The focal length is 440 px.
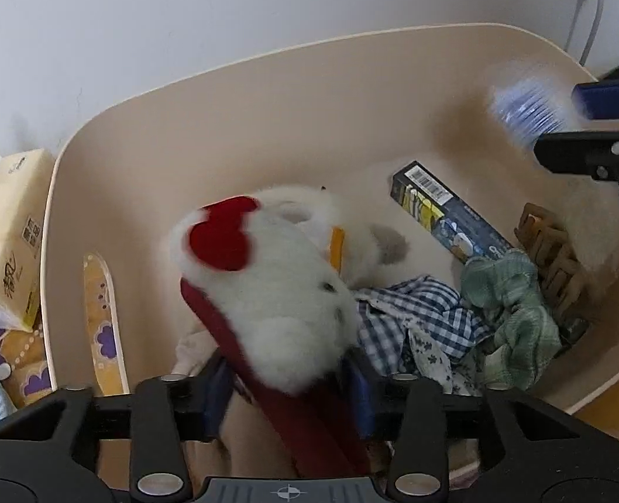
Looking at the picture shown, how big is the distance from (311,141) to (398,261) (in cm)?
9.7

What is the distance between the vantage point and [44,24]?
0.908ft

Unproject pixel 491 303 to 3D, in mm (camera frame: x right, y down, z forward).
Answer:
(104, 29, 235)

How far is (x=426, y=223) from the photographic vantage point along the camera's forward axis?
29.9 centimetres

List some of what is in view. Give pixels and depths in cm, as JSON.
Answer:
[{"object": "plush cat", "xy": [285, 280], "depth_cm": 13.7}, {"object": "box", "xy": [449, 210], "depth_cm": 28.6}, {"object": "tub", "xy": [104, 163], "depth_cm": 22.0}, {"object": "clip", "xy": [554, 251], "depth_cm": 23.5}]

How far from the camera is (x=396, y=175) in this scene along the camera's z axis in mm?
304

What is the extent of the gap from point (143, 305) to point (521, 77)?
295mm

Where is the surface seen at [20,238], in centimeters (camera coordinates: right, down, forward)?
(-19.7, -1.0, 25.4)

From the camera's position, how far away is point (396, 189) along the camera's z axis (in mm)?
309

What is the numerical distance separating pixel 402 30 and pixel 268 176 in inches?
5.19

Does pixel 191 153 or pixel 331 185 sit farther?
pixel 331 185

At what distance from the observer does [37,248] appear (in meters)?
0.28

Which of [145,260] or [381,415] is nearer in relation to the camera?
[381,415]

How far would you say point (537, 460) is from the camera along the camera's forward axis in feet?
0.21

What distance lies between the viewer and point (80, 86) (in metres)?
0.34

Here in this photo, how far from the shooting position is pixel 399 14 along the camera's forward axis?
37.9 cm

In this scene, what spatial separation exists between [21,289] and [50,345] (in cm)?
15.4
